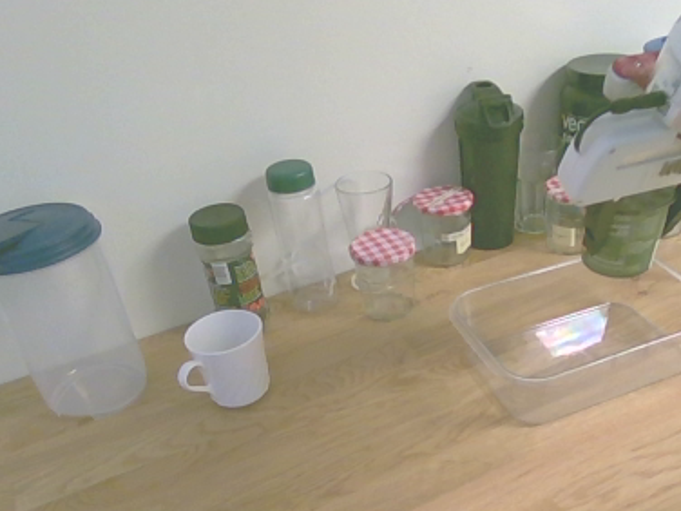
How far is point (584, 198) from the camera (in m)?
0.58
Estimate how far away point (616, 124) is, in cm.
53.7
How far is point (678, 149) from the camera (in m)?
0.58
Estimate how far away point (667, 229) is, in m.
0.70
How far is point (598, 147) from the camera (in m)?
0.54
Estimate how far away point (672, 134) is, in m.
0.55
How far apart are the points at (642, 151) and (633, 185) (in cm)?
3.9
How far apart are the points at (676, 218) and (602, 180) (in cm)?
15.0
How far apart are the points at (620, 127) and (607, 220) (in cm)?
12.0
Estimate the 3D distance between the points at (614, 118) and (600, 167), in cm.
3.8
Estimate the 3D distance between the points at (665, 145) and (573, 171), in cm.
7.5
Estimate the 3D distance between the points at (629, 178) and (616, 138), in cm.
5.8
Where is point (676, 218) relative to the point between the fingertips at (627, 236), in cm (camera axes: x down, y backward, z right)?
-1.4, 2.0, 4.2
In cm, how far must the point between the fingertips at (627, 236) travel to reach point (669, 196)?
5.3
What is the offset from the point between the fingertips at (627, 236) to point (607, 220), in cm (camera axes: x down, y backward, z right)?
-0.5, 6.2, -3.5
